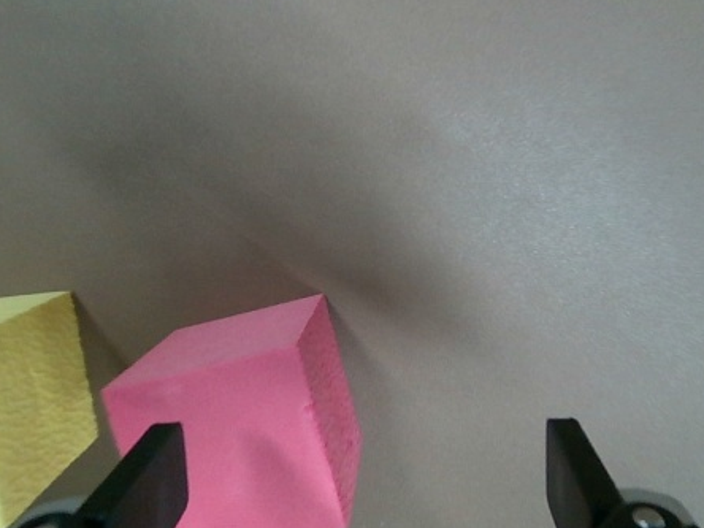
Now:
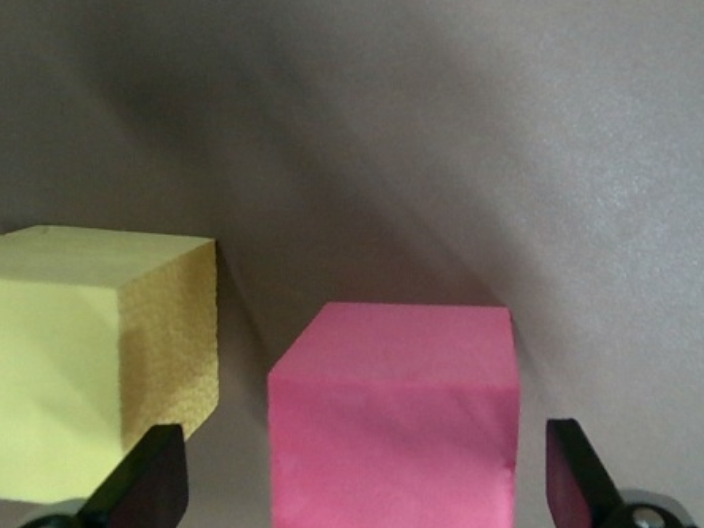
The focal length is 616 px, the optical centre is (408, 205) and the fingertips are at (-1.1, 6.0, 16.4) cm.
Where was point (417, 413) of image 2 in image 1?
[227, 386]
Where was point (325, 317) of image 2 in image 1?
[169, 340]
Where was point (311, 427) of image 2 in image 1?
[144, 423]
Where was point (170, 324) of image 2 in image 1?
[30, 367]
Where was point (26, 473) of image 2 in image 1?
out of view
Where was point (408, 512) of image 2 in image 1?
[241, 471]
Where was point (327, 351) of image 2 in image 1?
[158, 361]
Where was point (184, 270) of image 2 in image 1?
[39, 320]
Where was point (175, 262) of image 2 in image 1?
[27, 314]
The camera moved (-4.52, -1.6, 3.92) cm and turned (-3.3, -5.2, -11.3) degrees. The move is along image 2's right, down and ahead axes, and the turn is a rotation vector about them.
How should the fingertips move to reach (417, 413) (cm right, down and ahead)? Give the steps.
Match in image 1: (227, 386)
Lens distortion: small
With the camera's turn undone = (227, 386) rotated by (3.3, 5.2, 11.3) degrees = (261, 313)
Shift in x = 261 - 417 = -156 px
Pixels from centre = 261 - 408 = -147 px
Depth = (focal length * move right - pixels from centre * move ahead) / shift = (616 * (-4.52) - (-147) * 3.92) / (-156) = (-2784.32 - (-576.24)) / (-156) = -2208.08 / (-156) = 14.2 cm
Right of the camera = (x - centre x) * depth / focal length = (417 - 408) * 14.2 / 616 = 0.2 cm
Down from the camera = (y - centre y) * depth / focal length = (413 - 205) * 14.2 / 616 = 4.8 cm
Offset = (right, down, depth) - fingertips = (0.2, 4.8, 14.2) - (-1.1, 6.0, 16.4) = (1.3, -1.2, -2.2) cm
Is that point where the fingertips would close? maybe
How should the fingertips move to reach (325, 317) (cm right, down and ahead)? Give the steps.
Match in image 1: (169, 340)
Lens distortion: small
With the camera's turn undone = (169, 340) rotated by (3.3, 5.2, 11.3) degrees = (215, 258)
Shift in x = 215 - 325 = -110 px
Pixels from centre = 215 - 408 = -193 px
Depth = (focal length * move right - pixels from centre * move ahead) / shift = (616 * (-4.52) - (-193) * 3.92) / (-110) = (-2784.32 - (-756.56)) / (-110) = -2027.76 / (-110) = 18.4 cm
Right of the camera = (x - centre x) * depth / focal length = (325 - 408) * 18.4 / 616 = -2.5 cm
Down from the camera = (y - centre y) * depth / focal length = (317 - 205) * 18.4 / 616 = 3.3 cm
Offset = (right, down, depth) - fingertips = (-2.5, 3.3, 18.4) - (-1.1, 6.0, 16.4) = (-1.4, -2.7, 2.0) cm
Is that point where the fingertips would close? no
